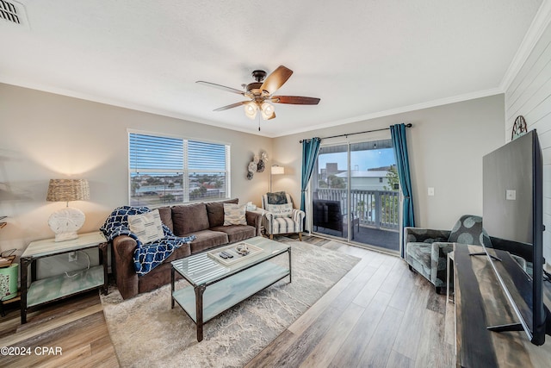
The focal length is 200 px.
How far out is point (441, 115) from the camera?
10.2ft

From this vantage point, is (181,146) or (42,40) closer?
(42,40)

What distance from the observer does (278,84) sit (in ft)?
6.30

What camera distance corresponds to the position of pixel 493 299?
3.69 feet

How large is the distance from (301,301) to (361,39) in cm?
263

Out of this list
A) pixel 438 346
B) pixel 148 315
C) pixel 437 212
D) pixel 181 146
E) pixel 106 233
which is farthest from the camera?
pixel 181 146

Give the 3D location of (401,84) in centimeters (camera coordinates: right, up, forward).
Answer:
(157, 125, 255)

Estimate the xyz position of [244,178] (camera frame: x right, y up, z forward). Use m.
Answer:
(-0.74, 0.12, 4.84)

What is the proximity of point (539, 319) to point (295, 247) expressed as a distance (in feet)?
10.8

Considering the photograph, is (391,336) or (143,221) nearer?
(391,336)

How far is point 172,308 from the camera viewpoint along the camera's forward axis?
7.13 ft

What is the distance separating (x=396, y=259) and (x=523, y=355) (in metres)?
2.88

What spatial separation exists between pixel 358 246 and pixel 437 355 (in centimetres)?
245

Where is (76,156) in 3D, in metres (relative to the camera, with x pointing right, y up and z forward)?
(-2.70, 0.37, 2.77)

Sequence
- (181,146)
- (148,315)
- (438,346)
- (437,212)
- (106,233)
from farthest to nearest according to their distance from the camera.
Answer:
(181,146) > (437,212) > (106,233) > (148,315) > (438,346)

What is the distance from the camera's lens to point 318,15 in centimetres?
148

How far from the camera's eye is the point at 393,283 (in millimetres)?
2633

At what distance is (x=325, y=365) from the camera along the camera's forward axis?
1526mm

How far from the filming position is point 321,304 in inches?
88.2

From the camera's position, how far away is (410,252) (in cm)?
280

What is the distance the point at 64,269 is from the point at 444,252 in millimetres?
4693

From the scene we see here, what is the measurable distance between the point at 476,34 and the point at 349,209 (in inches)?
120
